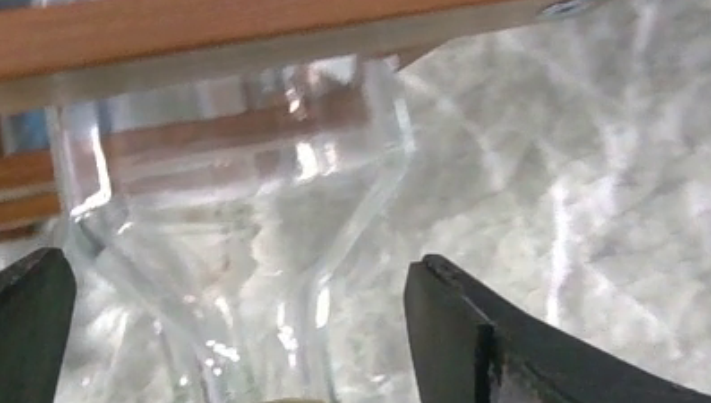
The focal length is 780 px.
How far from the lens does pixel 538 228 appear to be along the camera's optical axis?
279 millimetres

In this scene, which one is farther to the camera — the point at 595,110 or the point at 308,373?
the point at 595,110

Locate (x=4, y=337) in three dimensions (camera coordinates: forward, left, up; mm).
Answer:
(106, 50, -19)

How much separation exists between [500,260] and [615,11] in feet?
0.304

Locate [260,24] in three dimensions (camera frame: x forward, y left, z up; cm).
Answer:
(10.6, 1.3, 2.5)

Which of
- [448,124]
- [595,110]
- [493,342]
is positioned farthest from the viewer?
[448,124]

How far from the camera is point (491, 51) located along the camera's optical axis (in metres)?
0.280

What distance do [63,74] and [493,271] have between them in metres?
0.213

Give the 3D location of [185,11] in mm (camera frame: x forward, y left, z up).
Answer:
(104, 23, 26)

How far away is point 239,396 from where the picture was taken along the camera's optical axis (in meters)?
0.153

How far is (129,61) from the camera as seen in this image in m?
0.101

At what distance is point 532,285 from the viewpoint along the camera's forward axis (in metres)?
0.281

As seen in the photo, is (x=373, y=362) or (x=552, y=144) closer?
(x=552, y=144)

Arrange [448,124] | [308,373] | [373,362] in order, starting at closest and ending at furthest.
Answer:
[308,373] < [448,124] < [373,362]

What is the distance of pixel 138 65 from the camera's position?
10.3cm

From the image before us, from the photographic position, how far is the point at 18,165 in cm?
18.5

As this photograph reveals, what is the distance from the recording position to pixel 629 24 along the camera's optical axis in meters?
0.260

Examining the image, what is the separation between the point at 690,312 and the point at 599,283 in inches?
1.11

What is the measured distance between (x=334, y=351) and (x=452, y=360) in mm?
210

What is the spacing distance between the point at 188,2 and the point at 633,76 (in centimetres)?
19.4

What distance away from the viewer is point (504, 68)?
27.9 cm

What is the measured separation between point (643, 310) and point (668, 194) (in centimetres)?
3.9
